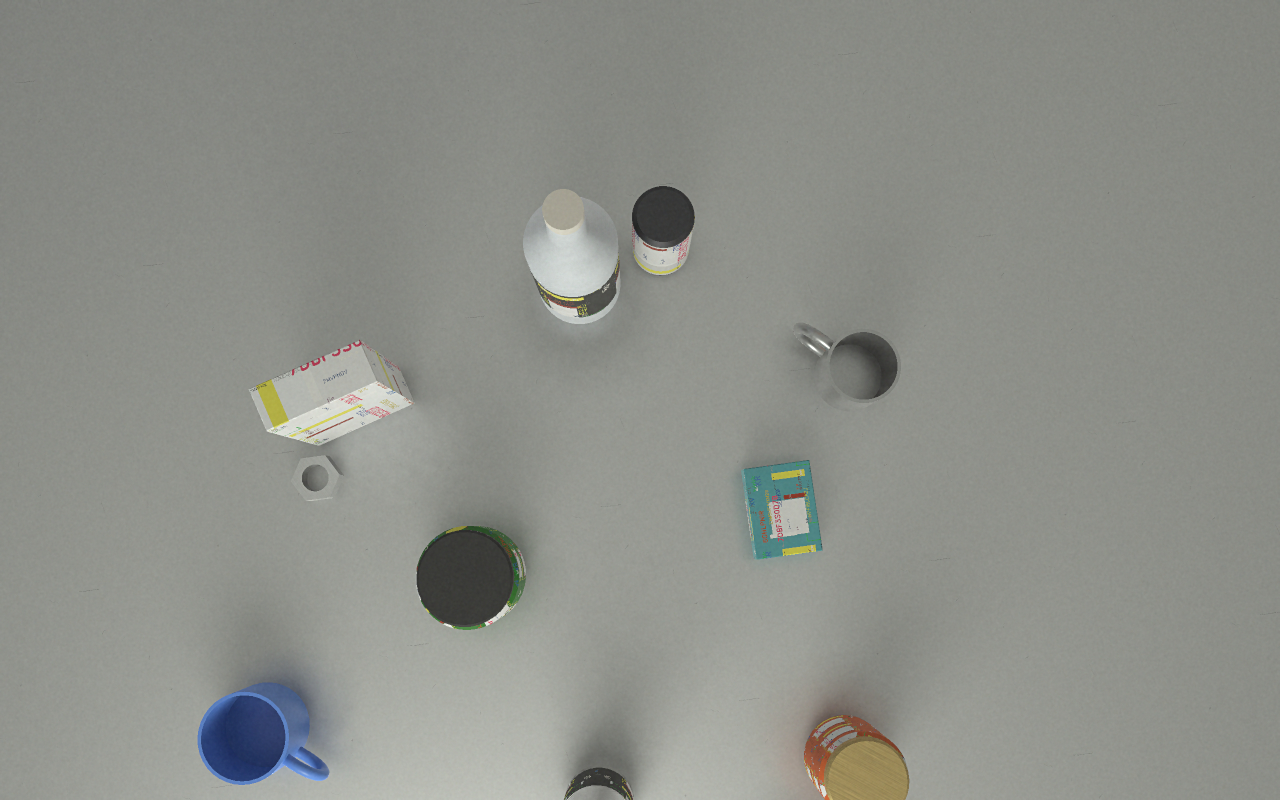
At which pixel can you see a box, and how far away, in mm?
[781,510], 1250 mm

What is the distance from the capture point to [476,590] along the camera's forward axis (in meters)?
1.175

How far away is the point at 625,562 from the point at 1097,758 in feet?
1.514

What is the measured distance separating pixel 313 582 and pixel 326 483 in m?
0.091

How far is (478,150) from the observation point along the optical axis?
131.5 centimetres

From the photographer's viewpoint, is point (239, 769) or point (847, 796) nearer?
point (847, 796)

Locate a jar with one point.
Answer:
(855, 761)

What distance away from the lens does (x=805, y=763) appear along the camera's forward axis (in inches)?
49.15

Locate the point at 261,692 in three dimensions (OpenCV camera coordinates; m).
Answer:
(-0.326, 0.252, 1.203)

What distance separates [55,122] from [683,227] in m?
0.615

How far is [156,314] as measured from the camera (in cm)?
130.0

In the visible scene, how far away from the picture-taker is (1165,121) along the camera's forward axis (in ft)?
4.330

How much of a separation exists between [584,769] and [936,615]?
13.70 inches

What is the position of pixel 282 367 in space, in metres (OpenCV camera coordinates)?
(-0.331, -0.030, 1.295)

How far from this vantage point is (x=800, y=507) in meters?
1.250

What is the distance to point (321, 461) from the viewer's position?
126.7cm

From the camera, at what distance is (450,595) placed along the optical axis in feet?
3.853

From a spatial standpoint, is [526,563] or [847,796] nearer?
[847,796]

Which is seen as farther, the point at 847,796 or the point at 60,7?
the point at 60,7
